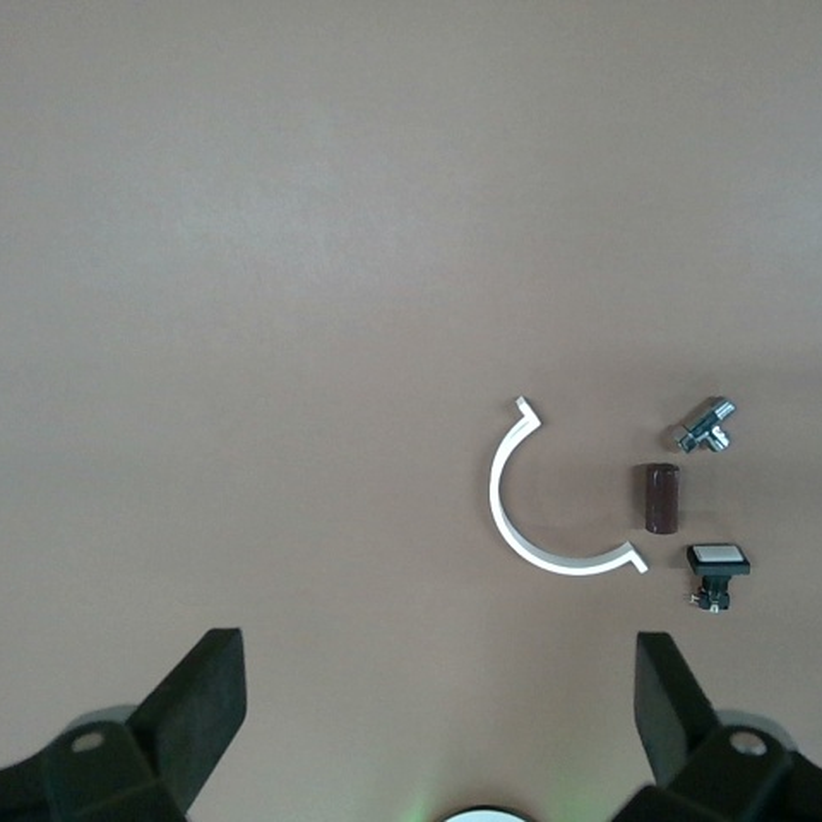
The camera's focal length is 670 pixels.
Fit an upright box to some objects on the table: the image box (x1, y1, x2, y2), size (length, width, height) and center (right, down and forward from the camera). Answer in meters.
1. white curved plastic part: [490, 397, 647, 575], [0.196, 0.094, 0.023], [0.127, 0.092, 0.611] m

